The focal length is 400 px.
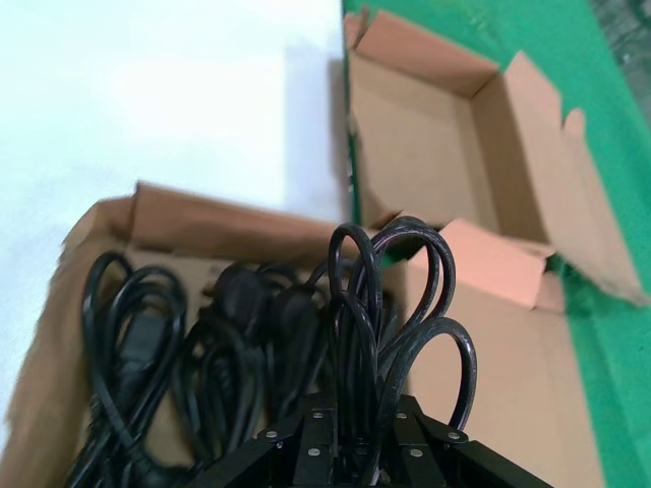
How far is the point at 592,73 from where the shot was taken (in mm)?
708

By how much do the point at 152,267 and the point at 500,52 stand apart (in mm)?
599

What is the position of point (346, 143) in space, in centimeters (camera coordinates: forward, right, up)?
(39.7, 1.9, 10.2)

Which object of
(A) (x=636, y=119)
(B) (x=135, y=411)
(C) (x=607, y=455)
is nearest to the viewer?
(B) (x=135, y=411)

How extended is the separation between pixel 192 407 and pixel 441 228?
21.8cm

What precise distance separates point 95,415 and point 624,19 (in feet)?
15.011

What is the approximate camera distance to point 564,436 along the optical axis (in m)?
0.344

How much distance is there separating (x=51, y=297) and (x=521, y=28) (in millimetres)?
765

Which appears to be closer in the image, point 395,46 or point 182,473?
point 182,473

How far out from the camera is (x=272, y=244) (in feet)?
0.944

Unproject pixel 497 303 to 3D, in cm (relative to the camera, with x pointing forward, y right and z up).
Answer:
(36.4, 15.6, -5.2)

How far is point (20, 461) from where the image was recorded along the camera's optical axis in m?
0.178

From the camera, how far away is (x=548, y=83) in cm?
54.8

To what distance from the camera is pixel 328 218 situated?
35.2cm

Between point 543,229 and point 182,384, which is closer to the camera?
point 182,384

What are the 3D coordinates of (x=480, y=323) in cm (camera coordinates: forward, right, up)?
(34.3, 13.2, -6.7)

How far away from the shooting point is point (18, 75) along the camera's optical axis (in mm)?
298

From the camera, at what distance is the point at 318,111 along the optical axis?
1.315ft

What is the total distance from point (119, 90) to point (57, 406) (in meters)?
0.246

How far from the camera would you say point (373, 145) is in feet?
1.313

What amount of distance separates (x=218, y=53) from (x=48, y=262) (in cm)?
24.6

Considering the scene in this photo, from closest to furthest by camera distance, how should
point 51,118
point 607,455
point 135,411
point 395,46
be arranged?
point 135,411 < point 51,118 < point 607,455 < point 395,46
